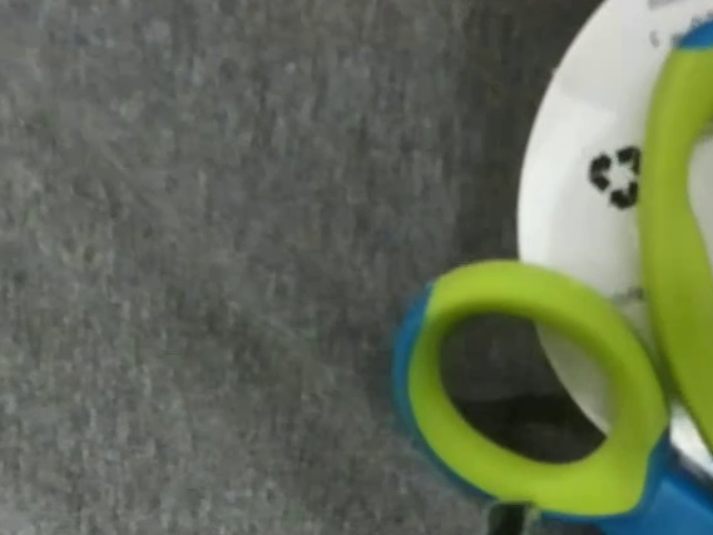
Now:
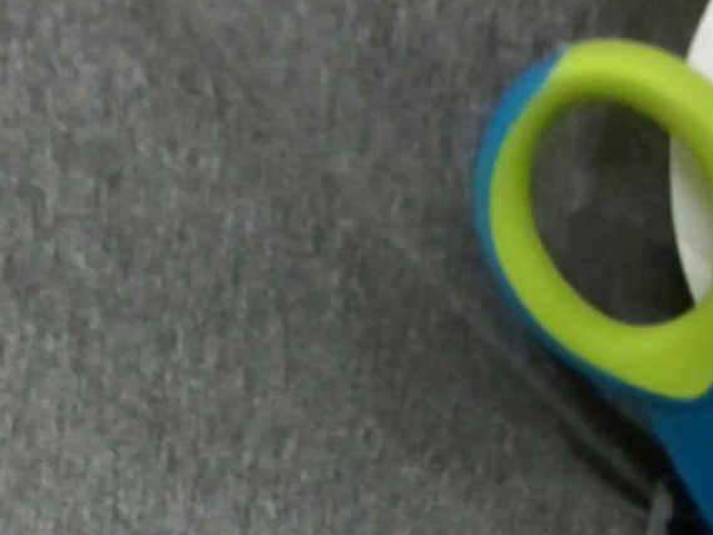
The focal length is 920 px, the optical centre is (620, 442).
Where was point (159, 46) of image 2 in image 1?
[53, 159]
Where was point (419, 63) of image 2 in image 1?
[293, 162]
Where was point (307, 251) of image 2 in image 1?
[205, 332]
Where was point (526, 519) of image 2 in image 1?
out of view
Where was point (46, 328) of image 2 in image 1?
out of view
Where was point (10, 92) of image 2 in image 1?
out of view
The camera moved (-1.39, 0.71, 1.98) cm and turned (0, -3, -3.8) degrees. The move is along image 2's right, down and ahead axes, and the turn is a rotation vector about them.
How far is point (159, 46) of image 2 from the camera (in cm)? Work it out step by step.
Same point in image 1: (53, 159)
Lens distortion: small
Without the rotation = (53, 159) rotated by (0, 3, 3.8) degrees = (137, 133)
Disparity in y = 133 - 46 = 87 px
Pixels from centre = 133 - 442 = -309 px
Depth = (focal length · move down - pixels from centre · move ahead) / disparity = (920 · 0.71 - (-309) · 1.98) / 87 = (653.2 - (-611.82)) / 87 = 1265.02 / 87 = 14.5 cm
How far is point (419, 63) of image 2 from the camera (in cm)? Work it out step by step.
Same point in image 1: (293, 162)
Lens distortion: small
Without the rotation = (293, 162) rotated by (0, 3, 3.8) degrees = (365, 147)
Disparity in y = 147 - 63 = 84 px
Pixels from centre = 147 - 442 = -295 px
Depth = (focal length · move down - pixels from centre · move ahead) / disparity = (920 · 0.71 - (-295) · 1.98) / 84 = (653.2 - (-584.1)) / 84 = 1237.3 / 84 = 14.7 cm
